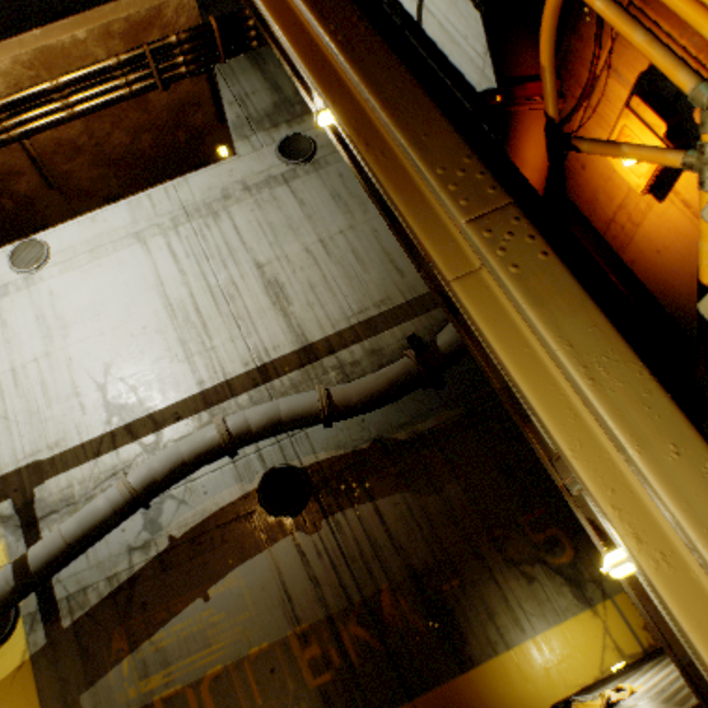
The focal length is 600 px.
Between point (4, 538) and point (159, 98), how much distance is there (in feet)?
23.1

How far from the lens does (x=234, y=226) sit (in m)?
11.4

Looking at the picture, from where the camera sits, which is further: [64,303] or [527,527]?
[64,303]

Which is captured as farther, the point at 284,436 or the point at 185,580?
the point at 284,436

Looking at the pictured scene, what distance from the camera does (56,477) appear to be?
9.22 m

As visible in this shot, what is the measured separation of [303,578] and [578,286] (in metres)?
7.25

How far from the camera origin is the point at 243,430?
830cm

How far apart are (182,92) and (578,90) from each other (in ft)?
12.7

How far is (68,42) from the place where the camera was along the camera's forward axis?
5190 millimetres

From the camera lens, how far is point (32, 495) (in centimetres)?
909

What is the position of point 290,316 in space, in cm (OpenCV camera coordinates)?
(-117, -65, 1051)

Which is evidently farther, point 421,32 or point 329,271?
point 329,271

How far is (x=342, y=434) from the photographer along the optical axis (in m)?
9.52

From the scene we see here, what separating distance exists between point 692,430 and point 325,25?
8.41 feet

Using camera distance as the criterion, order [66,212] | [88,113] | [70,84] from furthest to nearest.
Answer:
1. [66,212]
2. [88,113]
3. [70,84]

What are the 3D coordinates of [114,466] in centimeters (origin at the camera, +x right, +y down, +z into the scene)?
(-389, 181, 930)

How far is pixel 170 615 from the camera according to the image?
27.2ft

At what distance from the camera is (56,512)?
896 cm

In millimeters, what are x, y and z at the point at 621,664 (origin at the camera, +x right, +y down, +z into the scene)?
(3397, 4008, 7910)

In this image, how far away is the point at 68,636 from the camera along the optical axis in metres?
8.17

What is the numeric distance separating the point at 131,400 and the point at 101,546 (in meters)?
2.40

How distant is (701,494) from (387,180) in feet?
6.76

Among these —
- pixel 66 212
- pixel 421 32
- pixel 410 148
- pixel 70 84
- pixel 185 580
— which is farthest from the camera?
pixel 185 580
